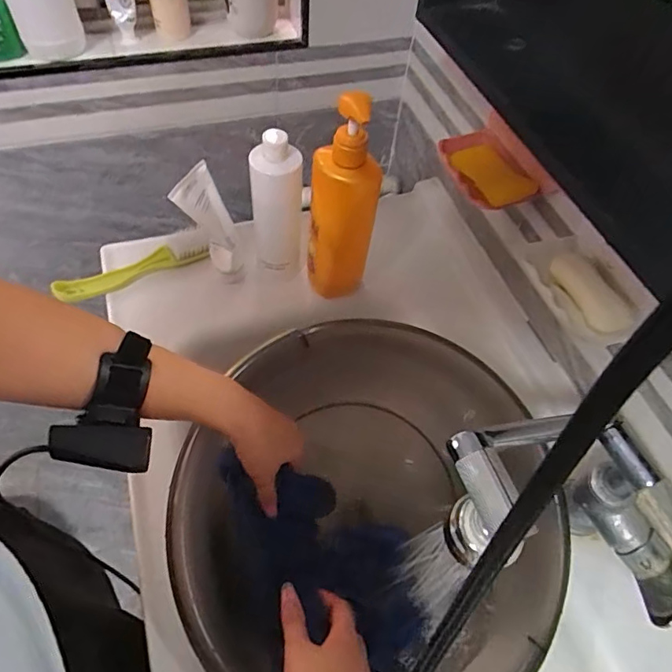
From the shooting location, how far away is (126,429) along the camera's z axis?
37.7 centimetres

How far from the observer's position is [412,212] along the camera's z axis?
812 millimetres

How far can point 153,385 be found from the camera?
1.267ft

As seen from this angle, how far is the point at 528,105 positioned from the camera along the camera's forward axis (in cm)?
54.4

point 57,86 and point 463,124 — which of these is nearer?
point 57,86

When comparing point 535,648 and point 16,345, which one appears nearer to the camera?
point 16,345

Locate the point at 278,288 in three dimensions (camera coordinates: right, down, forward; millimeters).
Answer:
(-76, -64, 671)

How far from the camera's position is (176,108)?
0.768 meters

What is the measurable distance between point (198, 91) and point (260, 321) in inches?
14.79

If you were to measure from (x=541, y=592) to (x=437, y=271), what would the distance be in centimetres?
42.3

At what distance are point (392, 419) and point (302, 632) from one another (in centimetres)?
28.3

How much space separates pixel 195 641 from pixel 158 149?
0.691 meters

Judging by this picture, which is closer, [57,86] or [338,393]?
[338,393]

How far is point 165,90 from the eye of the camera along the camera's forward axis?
0.743 metres

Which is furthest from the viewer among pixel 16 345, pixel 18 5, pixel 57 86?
pixel 57 86

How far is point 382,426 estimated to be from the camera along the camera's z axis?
0.629 metres

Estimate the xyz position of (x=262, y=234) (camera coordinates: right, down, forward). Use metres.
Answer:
(-0.096, -0.133, 0.657)

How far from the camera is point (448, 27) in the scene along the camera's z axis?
58.5 centimetres

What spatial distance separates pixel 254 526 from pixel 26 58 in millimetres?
654

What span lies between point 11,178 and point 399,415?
65.6cm

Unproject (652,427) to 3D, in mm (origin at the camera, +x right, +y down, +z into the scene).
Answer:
(315, 91, 497)

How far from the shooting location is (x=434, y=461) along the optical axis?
24.40 inches

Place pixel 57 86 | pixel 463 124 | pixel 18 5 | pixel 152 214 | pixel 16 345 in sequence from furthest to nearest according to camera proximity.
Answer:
pixel 152 214 > pixel 463 124 > pixel 57 86 > pixel 18 5 > pixel 16 345
